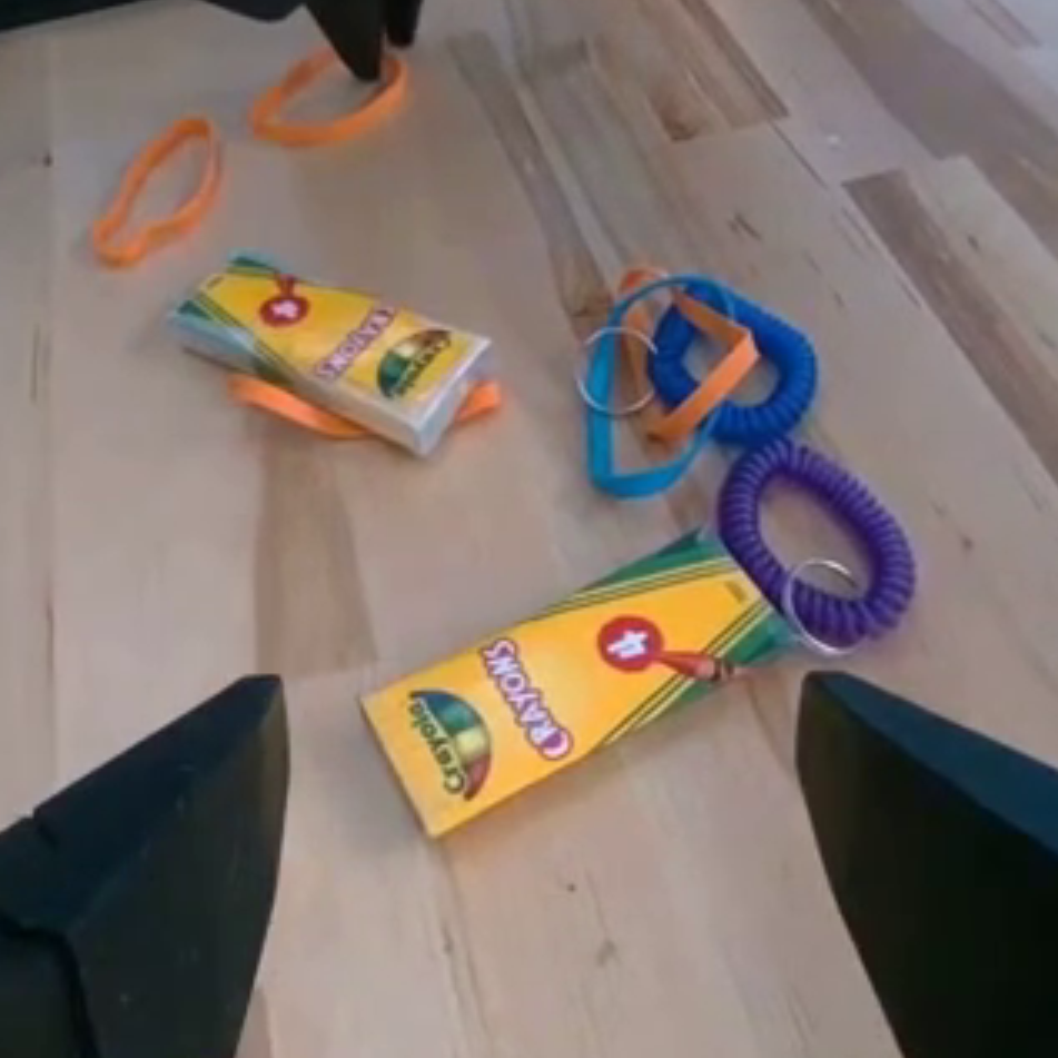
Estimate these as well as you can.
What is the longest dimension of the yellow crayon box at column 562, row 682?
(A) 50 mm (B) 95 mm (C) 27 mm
B

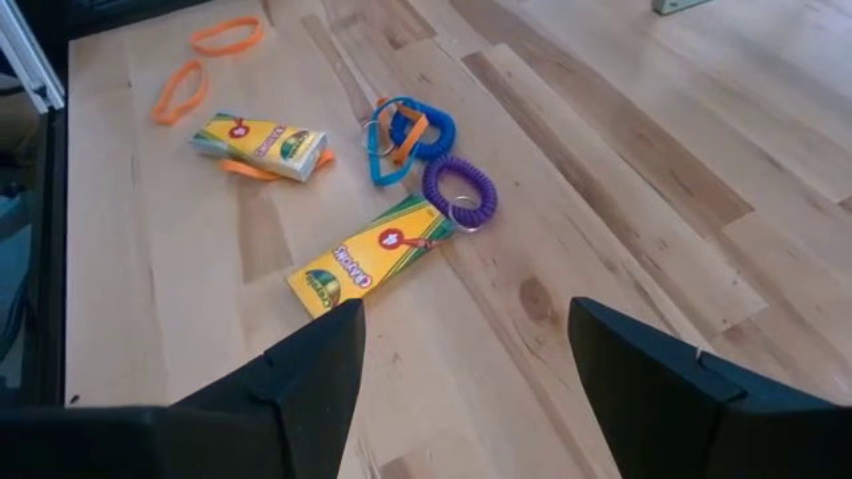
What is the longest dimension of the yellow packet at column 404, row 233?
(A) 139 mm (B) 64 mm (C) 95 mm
C

